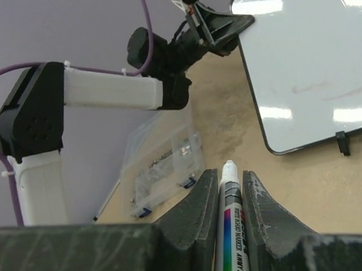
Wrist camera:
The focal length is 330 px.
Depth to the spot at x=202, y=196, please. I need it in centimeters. 11.0 cm
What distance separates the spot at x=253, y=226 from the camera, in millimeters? 84 mm
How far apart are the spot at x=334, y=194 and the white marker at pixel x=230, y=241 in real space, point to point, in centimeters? 40.7 cm
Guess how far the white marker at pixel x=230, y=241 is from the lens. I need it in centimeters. 9.8 cm
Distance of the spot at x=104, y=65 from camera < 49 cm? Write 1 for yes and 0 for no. 0
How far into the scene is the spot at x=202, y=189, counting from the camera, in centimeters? 11.6 cm
